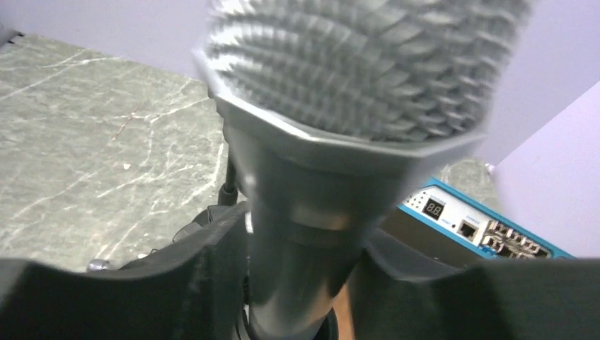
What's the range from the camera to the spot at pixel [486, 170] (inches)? 30.7 in
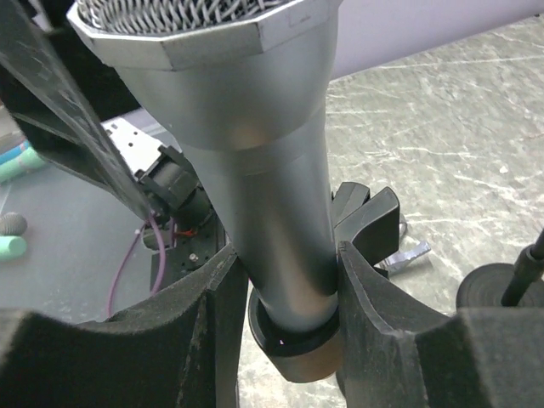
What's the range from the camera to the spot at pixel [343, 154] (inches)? 24.8 in
